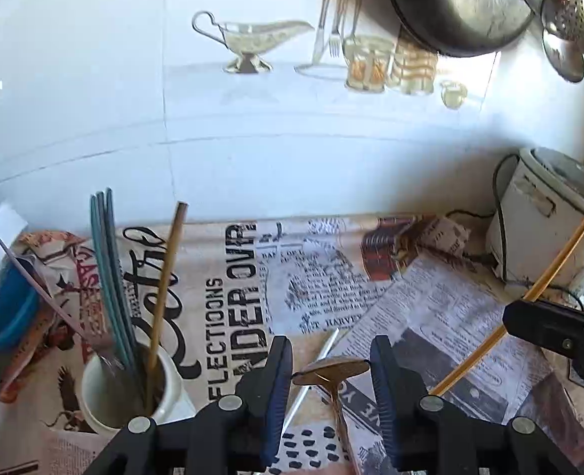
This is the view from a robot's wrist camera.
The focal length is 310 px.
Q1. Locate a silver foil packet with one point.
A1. I don't see any silver foil packet in this image.

Q2. How far would I have to move to get from the white rice cooker at pixel (563, 226) to point (458, 125) in a straight line?
A2. Straight line: 214 mm.

Q3. Give the pixel coordinates of the white cup.
A3. (132, 397)

Q4. So how far away from us is the brown chopstick at pixel (164, 286) in this picture?
A4. Depth: 209 mm.

